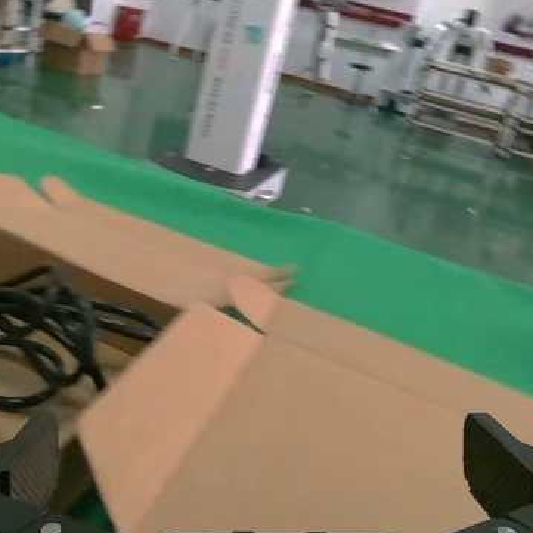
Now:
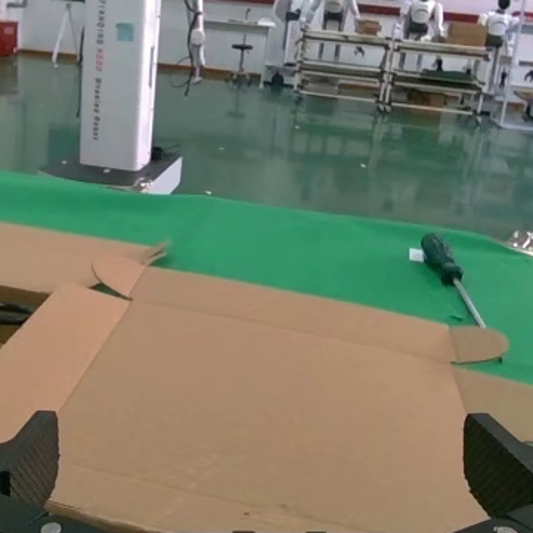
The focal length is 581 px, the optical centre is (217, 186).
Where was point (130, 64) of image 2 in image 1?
[253, 67]
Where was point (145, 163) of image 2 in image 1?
[250, 168]
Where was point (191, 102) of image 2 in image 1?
[300, 114]
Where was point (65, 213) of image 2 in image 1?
[185, 213]
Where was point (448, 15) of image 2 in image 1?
out of view
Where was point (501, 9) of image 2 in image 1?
out of view
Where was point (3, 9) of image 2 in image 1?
out of view
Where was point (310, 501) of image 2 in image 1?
out of view
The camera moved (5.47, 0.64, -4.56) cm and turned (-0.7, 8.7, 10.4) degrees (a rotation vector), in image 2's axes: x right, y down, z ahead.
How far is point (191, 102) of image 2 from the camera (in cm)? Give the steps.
Match in image 1: (300, 114)
Lens distortion: small
Without the rotation = (300, 114) rotated by (0.7, -8.7, -10.4) degrees = (197, 102)
Parallax in x = 197 - 191 = 6 px, too small to triangulate
Estimated depth ≈ 555.6 cm
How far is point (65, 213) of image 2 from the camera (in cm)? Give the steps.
Match in image 1: (185, 213)
Lens distortion: small
Without the rotation = (185, 213) rotated by (0.7, -8.7, -10.4) degrees = (101, 220)
Parallax in x = 101 - 65 = 36 px
Pixels from centre = 101 - 217 = -116 px
Depth = (focal length · move right - pixels from centre · move ahead) / parallax = (581 · 5.47 - (-116) · (-4.56)) / 36 = (3178.07 - 528.96) / 36 = 2649.11 / 36 = 73.6 cm
